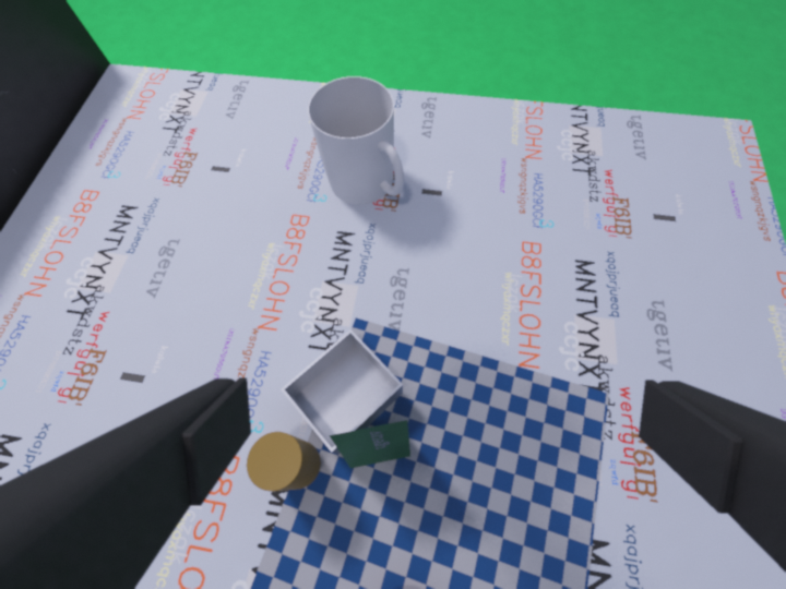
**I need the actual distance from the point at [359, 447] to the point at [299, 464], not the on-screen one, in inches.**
~1.9 inches

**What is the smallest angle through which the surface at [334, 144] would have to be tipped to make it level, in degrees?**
~89°

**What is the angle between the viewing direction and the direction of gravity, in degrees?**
~25°

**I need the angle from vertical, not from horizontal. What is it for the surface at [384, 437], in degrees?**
~10°

